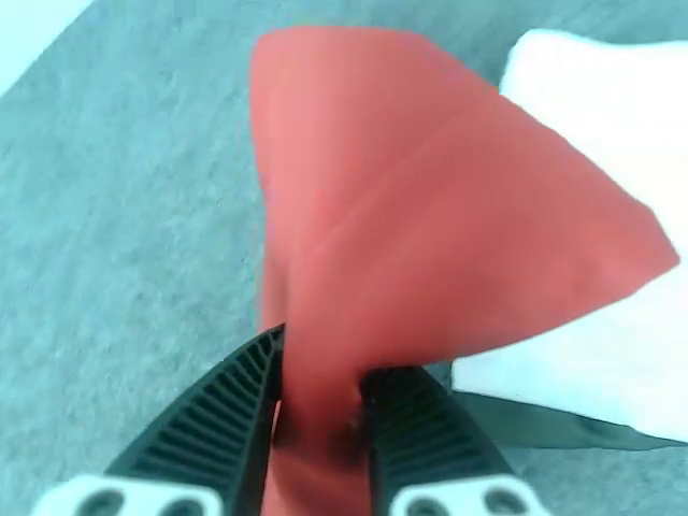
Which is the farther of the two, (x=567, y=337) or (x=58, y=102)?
(x=58, y=102)

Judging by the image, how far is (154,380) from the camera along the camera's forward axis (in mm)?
293

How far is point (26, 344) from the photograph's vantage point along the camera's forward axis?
0.315 meters

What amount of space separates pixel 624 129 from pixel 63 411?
35.3 cm

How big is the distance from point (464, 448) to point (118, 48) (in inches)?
14.82

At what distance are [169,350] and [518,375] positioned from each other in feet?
0.660

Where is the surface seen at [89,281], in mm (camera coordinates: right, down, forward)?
(-172, 15, 316)

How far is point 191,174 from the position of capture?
0.320 metres

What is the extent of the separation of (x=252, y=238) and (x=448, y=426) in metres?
0.228

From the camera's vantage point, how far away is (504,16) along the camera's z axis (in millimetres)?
304

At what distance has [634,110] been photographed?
0.777ft

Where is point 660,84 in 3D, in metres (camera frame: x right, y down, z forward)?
(0.149, -0.085, 0.238)

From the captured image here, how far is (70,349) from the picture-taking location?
1.011ft

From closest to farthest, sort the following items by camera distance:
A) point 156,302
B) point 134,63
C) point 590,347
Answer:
point 590,347
point 156,302
point 134,63

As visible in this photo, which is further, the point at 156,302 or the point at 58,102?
the point at 58,102

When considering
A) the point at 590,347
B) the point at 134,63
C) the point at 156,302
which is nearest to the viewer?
the point at 590,347

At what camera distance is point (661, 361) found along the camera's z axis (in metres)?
0.224

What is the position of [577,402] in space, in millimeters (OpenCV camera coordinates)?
(104, 67, 227)

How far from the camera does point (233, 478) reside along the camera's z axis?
0.269ft

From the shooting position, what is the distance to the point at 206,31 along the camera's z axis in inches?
13.49

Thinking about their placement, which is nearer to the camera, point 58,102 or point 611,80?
point 611,80

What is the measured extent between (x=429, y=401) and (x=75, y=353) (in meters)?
0.281

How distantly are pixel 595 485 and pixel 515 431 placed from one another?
0.054 metres
